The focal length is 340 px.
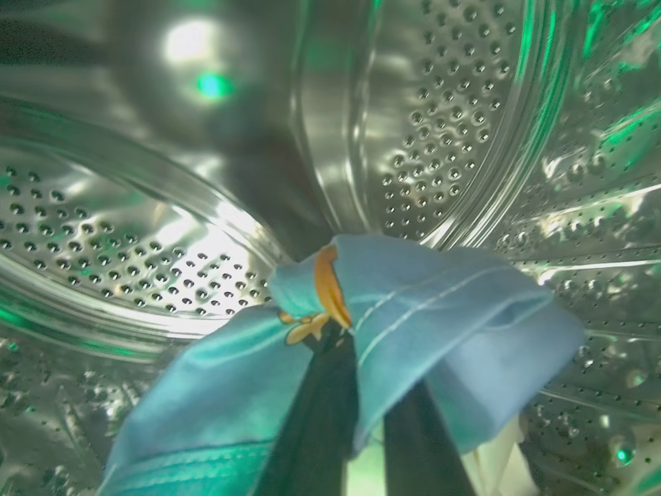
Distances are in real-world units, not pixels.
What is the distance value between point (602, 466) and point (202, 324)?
1.031 feet

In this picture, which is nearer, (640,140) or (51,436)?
(640,140)

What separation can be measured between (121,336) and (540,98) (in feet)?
1.326

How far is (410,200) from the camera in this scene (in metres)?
0.285

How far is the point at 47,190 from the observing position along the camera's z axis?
25.5 centimetres

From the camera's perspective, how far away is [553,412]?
19.2 centimetres

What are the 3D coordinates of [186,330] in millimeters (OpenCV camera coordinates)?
(-131, 76, 330)

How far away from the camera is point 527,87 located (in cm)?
23.6

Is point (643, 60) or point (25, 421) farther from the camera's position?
point (25, 421)

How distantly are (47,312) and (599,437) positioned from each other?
40.4 cm

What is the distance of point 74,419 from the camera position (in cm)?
26.6

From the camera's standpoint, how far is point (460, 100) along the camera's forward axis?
24.3cm

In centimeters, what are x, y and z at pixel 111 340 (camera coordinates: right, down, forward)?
(-19.1, 8.1, 31.8)

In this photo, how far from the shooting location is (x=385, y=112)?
0.810ft

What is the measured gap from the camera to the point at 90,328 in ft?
1.021

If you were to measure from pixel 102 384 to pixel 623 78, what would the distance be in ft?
1.448

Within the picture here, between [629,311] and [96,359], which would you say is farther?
[96,359]
